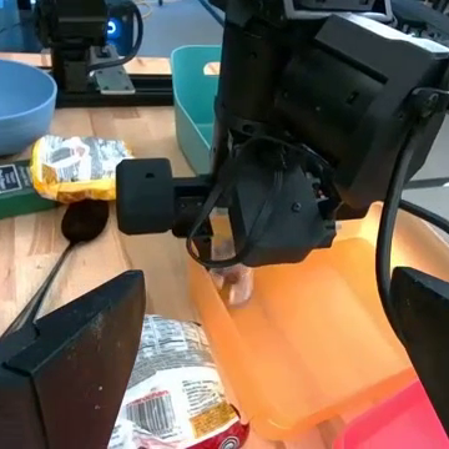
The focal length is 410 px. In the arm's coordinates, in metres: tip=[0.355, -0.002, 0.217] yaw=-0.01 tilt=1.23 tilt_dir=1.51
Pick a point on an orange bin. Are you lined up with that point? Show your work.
Orange bin: pixel (312, 359)
Spot straight below the gripper: below the picture
Gap right in the picture ~ 0.086 m
Gap up in the picture ~ 0.124 m
Picture right, in the arm's axes = (cos(yaw), sin(yaw)) = (cos(-0.01), sin(-0.01)) = (1.000, -0.010)
Picture up, in the arm's axes = (-sin(yaw), cos(yaw)) = (0.010, 1.000)
Move = gap right * picture right + gap up * picture up = 0.086 * (1.000, -0.010) + 0.124 * (0.010, 1.000) = (0.087, 0.123) m
Target = tip + move = (0.355, -0.002) + (0.087, 0.123) = (0.442, 0.121) m
Length of the move = sqrt(0.087**2 + 0.123**2) = 0.151 m
Lined up (within 0.02 m)? 0.151 >= 0.02, so no
